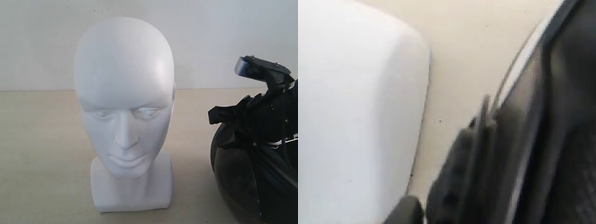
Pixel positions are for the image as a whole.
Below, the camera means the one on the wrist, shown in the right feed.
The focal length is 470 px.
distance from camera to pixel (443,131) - 30.0 centimetres
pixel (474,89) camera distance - 29.4 centimetres
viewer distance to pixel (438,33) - 30.9 centimetres
